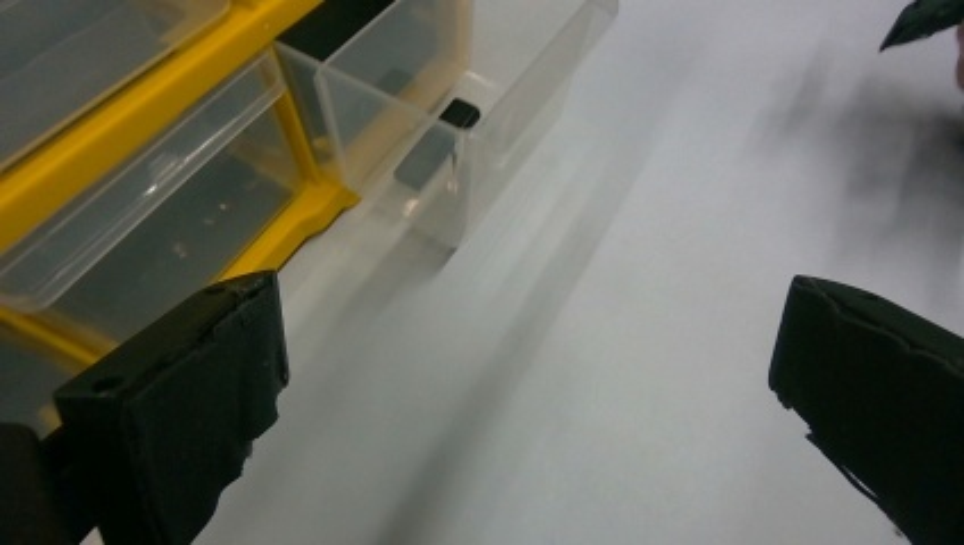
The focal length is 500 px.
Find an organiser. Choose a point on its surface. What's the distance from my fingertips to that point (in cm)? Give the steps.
Where the fingertips would meet: at (524, 305), depth ≈ 11.4 cm
Organiser: at (151, 232), depth ≈ 18.0 cm
Forward = object depth - fingertip depth = 18.0 - 11.4 = 6.6 cm
Right of the fingertips ≈ -13.1 cm
Down from the fingertips ≈ -2.2 cm
Straight-line distance = √(forward² + right² + down²) = √(6.6² + (-13.1)² + (-2.2)²) = 14.8 cm
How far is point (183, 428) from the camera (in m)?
0.06
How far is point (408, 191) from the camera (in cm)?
22.2
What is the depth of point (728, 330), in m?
0.25
